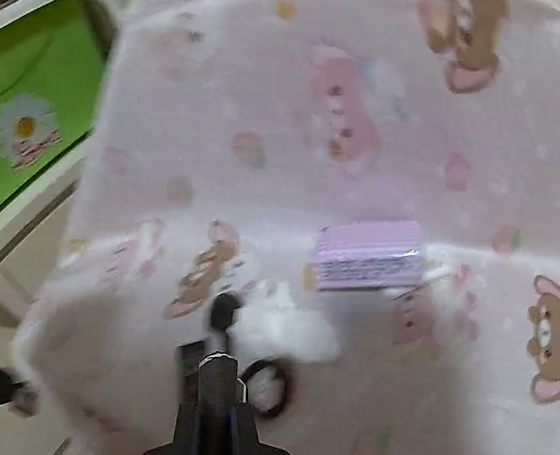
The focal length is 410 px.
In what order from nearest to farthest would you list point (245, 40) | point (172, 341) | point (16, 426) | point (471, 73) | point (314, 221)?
point (471, 73), point (245, 40), point (172, 341), point (314, 221), point (16, 426)

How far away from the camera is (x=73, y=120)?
1.975 ft

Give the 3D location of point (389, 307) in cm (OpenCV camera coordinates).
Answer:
(7.4, 5.0, 25.9)

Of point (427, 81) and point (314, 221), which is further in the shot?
point (314, 221)

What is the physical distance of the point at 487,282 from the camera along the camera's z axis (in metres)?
0.256

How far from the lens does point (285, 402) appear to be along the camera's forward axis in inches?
8.59

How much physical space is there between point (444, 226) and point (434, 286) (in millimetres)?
44

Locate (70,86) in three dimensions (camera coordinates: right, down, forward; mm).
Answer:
(-330, -250, 578)

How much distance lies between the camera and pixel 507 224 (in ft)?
0.827

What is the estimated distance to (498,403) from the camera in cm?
18.9

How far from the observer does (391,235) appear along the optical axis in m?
0.263

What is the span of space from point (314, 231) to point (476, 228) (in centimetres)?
12.6

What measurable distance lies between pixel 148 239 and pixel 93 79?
0.417 metres

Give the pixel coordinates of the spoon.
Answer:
[223, 315]

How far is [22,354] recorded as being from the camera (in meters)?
0.298

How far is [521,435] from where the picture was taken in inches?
6.71

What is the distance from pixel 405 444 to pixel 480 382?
0.194 feet

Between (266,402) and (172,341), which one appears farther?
(172,341)
